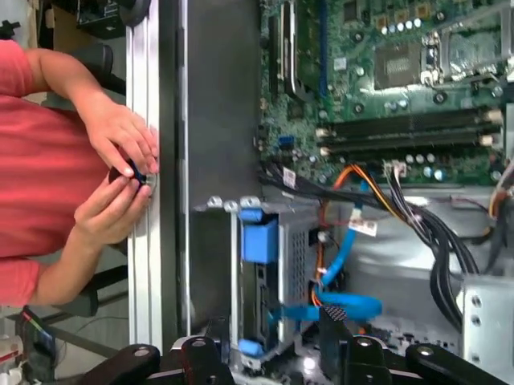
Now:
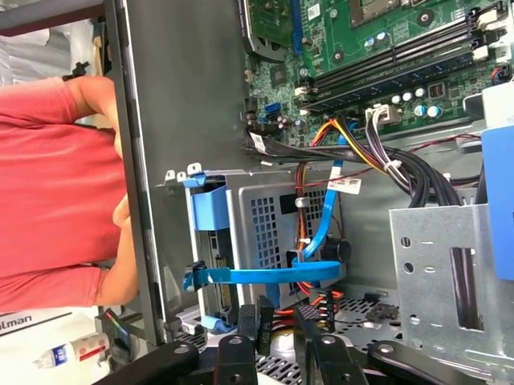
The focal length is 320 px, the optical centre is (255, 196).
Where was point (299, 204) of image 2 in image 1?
[322, 239]
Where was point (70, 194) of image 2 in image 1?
[16, 182]
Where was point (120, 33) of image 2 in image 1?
[176, 52]
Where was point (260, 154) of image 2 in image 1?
[284, 187]
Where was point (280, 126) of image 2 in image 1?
[294, 159]
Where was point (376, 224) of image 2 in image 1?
[371, 257]
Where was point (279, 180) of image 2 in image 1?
[309, 216]
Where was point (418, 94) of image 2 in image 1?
[430, 159]
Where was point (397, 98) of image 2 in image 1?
[410, 158]
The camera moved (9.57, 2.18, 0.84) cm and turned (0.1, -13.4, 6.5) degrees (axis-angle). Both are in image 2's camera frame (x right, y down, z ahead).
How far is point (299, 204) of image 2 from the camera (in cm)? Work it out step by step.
Match in image 1: (322, 239)
Lens distortion: small
Without the rotation = (322, 239) rotated by (-0.1, 13.4, -6.5) degrees = (411, 230)
Shift in x = 411 − 299 = 112 px
Pixels from centre = 411 − 255 = 156 px
Depth = (focal length × move right − pixels from centre × move ahead) ÷ shift = (320 × 9.57 − 156 × 0.84) ÷ 112 = (3062.4 − 131.04) ÷ 112 = 2931.36 ÷ 112 = 26.2 cm
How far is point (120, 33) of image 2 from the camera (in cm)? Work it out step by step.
Match in image 1: (176, 52)
Lens distortion: small
Without the rotation = (176, 52) rotated by (-0.1, 13.4, -6.5) degrees = (237, 63)
Shift in x = 237 − 120 = 117 px
Pixels from centre = 237 − 255 = -18 px
Depth = (focal length × move right − pixels from centre × move ahead) ÷ shift = (320 × 9.57 − (-18) × 0.84) ÷ 117 = (3062.4 − (-15.12)) ÷ 117 = 3077.52 ÷ 117 = 26.3 cm
